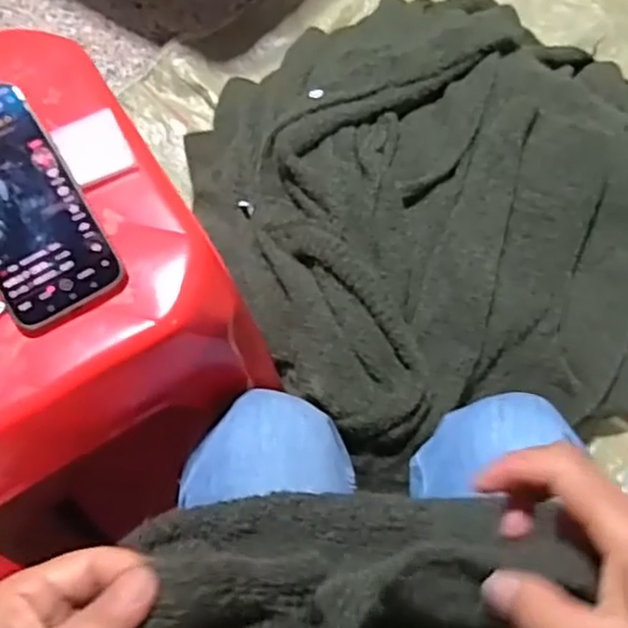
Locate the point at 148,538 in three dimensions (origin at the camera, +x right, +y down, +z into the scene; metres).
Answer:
(-0.105, 0.143, 0.464)

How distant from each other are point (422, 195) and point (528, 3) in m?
0.570

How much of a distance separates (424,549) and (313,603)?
2.47 inches

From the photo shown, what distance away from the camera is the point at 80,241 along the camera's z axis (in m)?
0.468

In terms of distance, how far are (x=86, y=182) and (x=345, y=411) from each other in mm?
342

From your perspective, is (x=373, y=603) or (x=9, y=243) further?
(x=9, y=243)

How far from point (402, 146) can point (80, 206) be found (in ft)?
1.450

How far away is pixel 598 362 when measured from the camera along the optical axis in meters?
0.842

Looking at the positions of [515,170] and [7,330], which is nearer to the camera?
[7,330]

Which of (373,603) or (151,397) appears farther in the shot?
(151,397)

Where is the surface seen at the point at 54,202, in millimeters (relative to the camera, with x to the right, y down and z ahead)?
(-170, -73, 470)

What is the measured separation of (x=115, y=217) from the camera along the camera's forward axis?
1.627 ft

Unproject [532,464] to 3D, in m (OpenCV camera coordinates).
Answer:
(0.099, 0.068, 0.323)

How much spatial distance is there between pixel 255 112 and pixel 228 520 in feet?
1.850

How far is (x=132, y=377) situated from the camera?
21.64 inches

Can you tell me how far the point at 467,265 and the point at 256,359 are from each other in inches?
10.77

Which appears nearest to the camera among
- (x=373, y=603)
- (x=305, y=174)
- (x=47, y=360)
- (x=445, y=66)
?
(x=373, y=603)

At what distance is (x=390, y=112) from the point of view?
32.09 inches

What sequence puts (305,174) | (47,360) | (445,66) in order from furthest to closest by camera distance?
(445,66) > (305,174) > (47,360)

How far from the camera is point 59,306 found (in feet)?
1.512

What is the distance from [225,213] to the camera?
82.0 cm

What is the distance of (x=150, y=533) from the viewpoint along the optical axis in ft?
1.528

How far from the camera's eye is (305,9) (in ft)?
3.841
